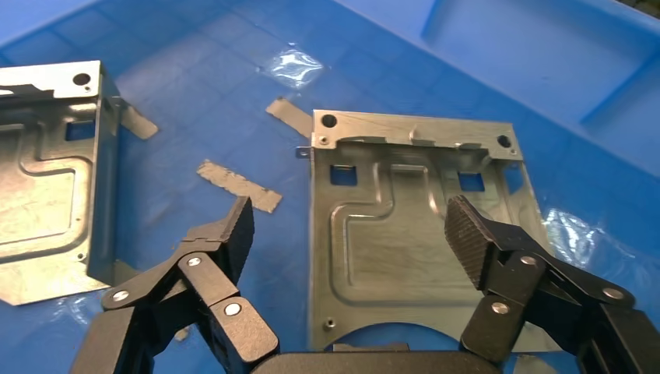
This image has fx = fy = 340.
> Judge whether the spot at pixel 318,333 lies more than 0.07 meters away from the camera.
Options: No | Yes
Yes
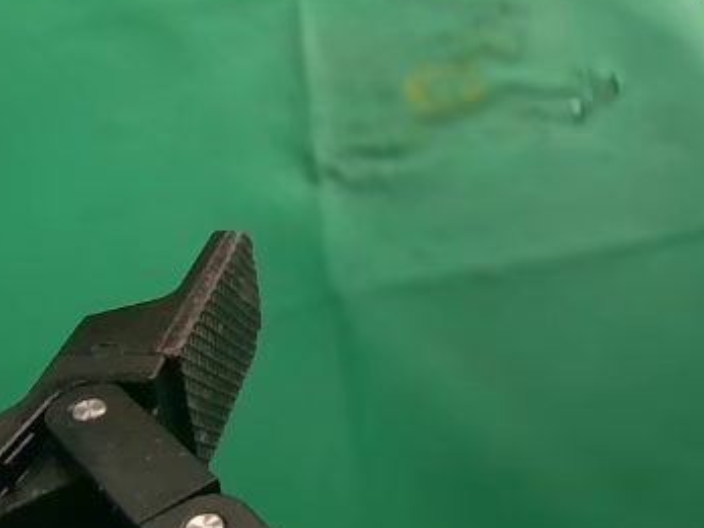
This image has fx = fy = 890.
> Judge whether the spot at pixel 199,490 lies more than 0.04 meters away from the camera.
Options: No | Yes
Yes
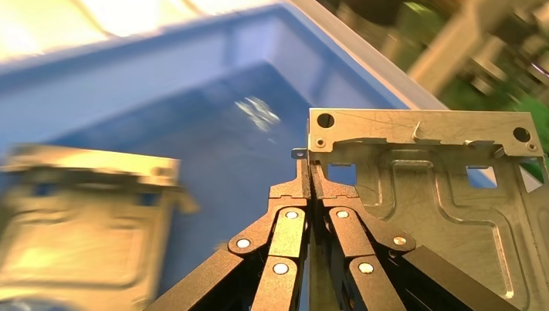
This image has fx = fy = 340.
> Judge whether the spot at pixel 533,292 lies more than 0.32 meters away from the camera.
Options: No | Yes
No
